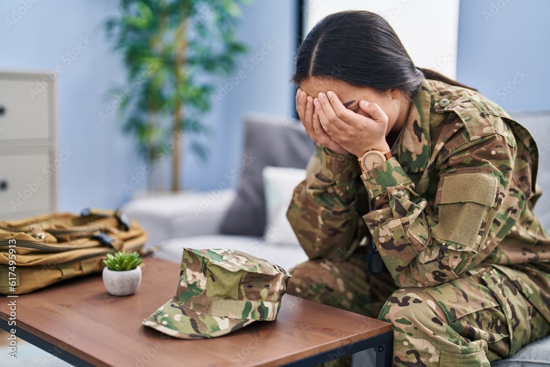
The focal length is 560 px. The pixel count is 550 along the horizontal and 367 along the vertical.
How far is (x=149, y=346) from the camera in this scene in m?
0.92

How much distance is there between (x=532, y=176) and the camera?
132cm

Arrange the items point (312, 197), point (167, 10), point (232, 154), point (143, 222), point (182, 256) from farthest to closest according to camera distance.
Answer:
1. point (232, 154)
2. point (167, 10)
3. point (143, 222)
4. point (312, 197)
5. point (182, 256)

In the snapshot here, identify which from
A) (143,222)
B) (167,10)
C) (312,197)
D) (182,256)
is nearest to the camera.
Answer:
(182,256)

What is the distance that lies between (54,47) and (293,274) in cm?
218

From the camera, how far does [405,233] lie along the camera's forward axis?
3.66 feet

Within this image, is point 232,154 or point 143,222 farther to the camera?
point 232,154

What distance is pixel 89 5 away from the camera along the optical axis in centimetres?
306

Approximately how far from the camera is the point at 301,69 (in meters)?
1.21

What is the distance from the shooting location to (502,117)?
1204 millimetres

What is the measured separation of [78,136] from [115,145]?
0.77ft

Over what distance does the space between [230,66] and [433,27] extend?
1191 millimetres

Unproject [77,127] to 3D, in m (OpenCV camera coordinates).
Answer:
(-1.10, -0.31, 3.12)

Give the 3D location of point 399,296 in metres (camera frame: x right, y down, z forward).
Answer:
(0.25, 0.23, 1.13)

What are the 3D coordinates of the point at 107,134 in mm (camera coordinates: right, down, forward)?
(-970, -283, 3242)

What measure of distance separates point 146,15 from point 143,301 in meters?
2.15

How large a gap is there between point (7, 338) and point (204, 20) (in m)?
2.05

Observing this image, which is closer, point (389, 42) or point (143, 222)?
point (389, 42)

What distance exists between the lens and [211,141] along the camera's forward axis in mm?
3652

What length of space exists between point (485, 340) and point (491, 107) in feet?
1.61

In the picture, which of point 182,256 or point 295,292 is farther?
point 295,292

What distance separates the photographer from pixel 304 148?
2.27 metres

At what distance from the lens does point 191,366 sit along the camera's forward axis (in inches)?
33.2
